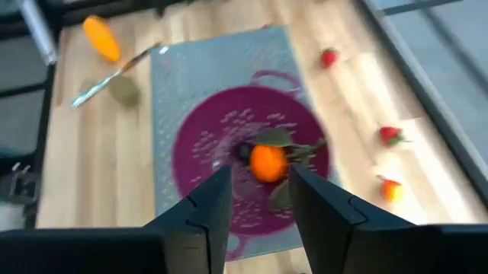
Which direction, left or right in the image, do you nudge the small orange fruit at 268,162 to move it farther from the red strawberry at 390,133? left
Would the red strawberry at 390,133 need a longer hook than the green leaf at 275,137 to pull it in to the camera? yes
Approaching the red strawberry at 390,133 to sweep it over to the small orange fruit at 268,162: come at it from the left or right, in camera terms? right
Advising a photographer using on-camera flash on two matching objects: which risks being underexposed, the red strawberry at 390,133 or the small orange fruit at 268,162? the red strawberry
